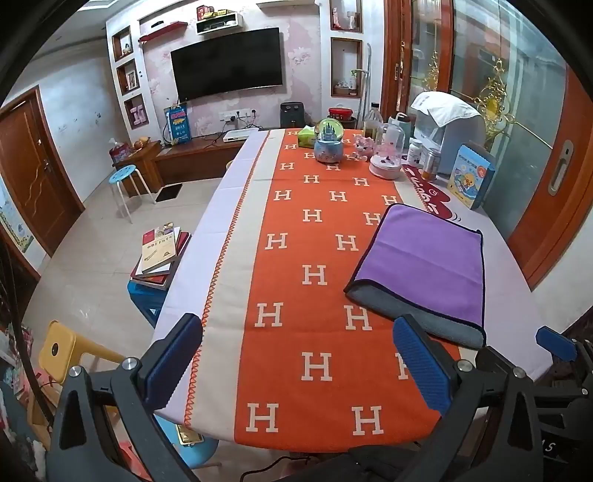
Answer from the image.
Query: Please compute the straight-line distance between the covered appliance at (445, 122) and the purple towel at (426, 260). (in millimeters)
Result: approx 489 mm
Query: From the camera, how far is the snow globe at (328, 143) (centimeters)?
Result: The camera is 68.5 cm from the snow globe at (328, 143).
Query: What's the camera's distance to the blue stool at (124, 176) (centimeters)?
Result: 154.7 cm from the camera.
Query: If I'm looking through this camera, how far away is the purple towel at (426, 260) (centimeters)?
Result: Approximately 43.4 cm.
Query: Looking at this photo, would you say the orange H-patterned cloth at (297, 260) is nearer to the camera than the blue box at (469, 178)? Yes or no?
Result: yes
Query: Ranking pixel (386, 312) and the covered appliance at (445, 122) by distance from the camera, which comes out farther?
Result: The covered appliance at (445, 122), I'd say.
